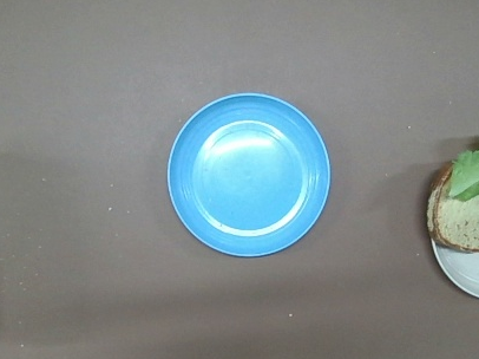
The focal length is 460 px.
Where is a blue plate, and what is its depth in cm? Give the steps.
Position in the image: (248, 163)
Opposite edges: (248, 93), (248, 255)
Apparent size = 255 - 93 = 162 px
Real size ≈ 19.9 cm
Distance from the camera = focal length * real size / apparent size = 460 * 19.9 / 162 = 56.5 cm
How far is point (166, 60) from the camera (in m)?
0.567
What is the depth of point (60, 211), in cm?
58.0
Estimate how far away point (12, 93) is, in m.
0.565
